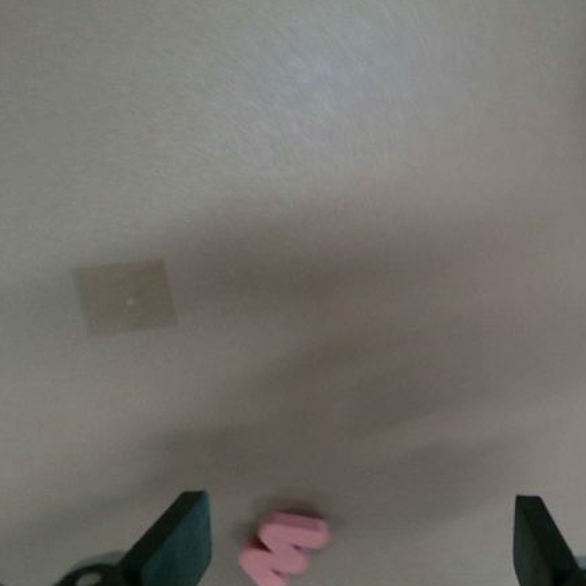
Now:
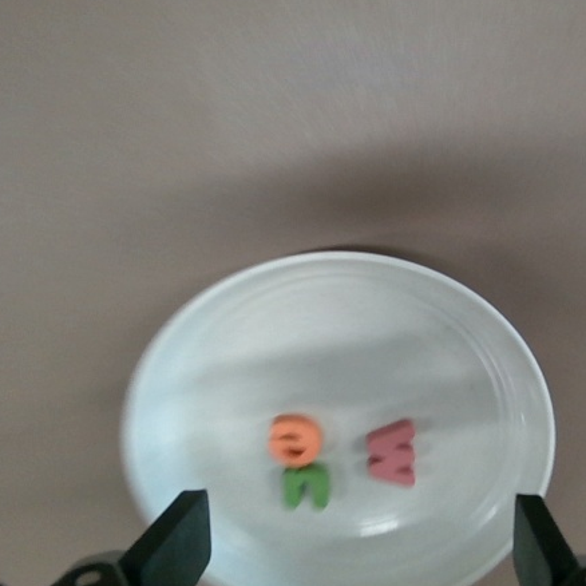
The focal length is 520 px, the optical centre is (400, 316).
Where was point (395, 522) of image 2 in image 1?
out of view
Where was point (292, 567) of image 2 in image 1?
out of view
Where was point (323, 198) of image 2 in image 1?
out of view
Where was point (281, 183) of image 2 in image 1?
out of view
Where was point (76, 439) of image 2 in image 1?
[557, 96]
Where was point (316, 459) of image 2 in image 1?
out of view
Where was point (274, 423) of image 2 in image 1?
out of view
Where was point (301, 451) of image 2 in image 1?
out of view
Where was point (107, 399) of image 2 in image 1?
out of view
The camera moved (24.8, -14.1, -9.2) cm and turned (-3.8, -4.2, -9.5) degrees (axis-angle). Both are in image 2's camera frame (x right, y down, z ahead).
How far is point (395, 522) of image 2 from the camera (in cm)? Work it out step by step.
Same point in image 1: out of view, so can't triangulate
Depth by eye: about 27.8 cm
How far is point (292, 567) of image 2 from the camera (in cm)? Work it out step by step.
Same point in image 1: out of view, so can't triangulate
Depth by eye: about 27.9 cm
